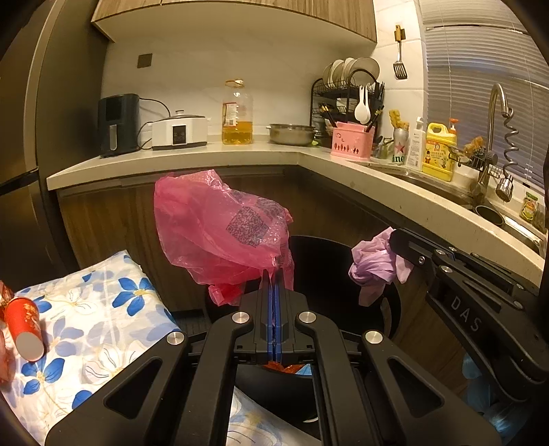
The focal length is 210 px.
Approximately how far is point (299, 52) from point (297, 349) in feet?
4.95

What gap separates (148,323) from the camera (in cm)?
23.9

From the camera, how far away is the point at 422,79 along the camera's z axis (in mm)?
633

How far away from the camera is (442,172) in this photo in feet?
2.02

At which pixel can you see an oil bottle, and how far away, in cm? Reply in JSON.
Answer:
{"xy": [237, 113], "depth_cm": 91.1}

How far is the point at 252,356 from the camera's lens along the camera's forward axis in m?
0.07

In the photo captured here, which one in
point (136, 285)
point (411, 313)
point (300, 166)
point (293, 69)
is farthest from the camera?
point (293, 69)

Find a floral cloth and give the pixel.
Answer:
[89,326]

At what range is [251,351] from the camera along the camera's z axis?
0.07 m

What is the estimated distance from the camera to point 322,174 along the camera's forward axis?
592mm

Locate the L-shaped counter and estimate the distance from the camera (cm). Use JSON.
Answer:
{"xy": [395, 192], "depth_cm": 34.8}

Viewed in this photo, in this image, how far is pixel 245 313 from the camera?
82 millimetres

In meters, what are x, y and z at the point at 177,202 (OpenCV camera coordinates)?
(-0.057, -0.014, 0.119)

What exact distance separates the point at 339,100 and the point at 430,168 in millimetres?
588

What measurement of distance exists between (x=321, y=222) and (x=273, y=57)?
3.546ft

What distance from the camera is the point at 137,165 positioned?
561 mm

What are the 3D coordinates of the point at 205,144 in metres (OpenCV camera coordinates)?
(-0.314, -0.371, 0.905)

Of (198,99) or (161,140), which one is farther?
(198,99)

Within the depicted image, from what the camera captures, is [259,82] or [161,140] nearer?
[161,140]

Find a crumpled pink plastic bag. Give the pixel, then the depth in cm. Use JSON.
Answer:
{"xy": [220, 230], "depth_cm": 11.5}

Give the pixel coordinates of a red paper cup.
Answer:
(26, 329)

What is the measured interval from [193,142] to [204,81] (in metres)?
0.47
